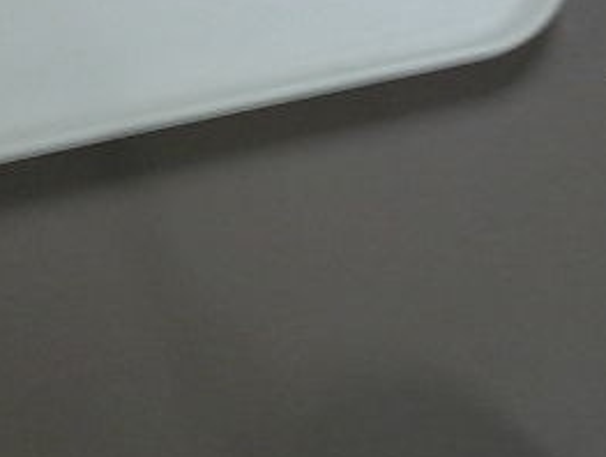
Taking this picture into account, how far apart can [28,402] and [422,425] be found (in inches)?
4.06

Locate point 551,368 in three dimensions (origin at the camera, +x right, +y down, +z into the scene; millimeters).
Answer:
(70, 39, 299)

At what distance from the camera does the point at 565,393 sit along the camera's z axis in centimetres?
29.8

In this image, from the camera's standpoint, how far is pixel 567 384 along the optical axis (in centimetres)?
29.8

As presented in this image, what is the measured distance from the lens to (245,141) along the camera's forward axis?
12.14 inches

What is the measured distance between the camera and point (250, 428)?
11.60 inches

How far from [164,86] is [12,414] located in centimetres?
9.6

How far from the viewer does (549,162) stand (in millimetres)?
309

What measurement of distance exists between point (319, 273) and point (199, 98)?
61 mm

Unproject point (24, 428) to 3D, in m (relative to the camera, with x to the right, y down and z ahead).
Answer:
(-0.071, 0.051, 0.294)

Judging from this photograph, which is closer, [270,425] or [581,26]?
[270,425]

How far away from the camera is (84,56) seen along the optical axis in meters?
0.311

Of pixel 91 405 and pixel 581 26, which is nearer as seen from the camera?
pixel 91 405

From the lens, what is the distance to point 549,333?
30.0cm

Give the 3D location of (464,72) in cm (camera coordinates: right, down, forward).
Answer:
(4.8, -4.6, 31.3)

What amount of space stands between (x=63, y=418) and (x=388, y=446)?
0.085 meters

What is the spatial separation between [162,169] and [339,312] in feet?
0.208

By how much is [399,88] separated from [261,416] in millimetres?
100

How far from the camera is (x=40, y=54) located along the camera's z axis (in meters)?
0.311

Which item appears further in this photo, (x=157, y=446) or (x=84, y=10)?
(x=84, y=10)

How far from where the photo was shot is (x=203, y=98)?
0.310 m
